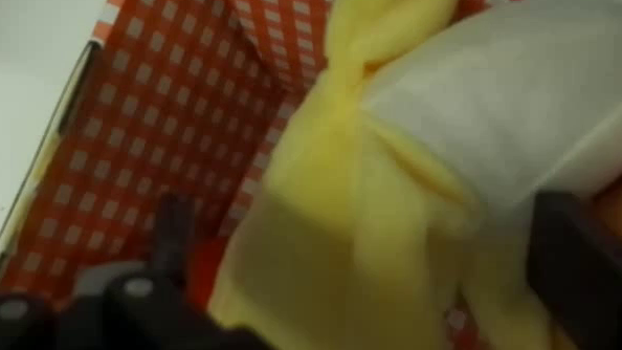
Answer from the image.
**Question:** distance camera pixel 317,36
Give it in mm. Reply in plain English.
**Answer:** From the lens, pixel 317,36 is about 245 mm away.

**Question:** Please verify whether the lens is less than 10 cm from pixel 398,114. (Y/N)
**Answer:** N

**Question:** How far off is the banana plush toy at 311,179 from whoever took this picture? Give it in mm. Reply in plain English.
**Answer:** Measured from the camera, the banana plush toy at 311,179 is 176 mm away.

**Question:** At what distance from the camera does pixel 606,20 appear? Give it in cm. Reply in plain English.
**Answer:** The depth of pixel 606,20 is 17.5 cm.

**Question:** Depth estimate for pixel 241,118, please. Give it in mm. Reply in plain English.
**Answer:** Relative to the camera, pixel 241,118 sits at a depth of 285 mm.

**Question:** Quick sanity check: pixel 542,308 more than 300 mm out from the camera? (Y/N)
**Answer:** N

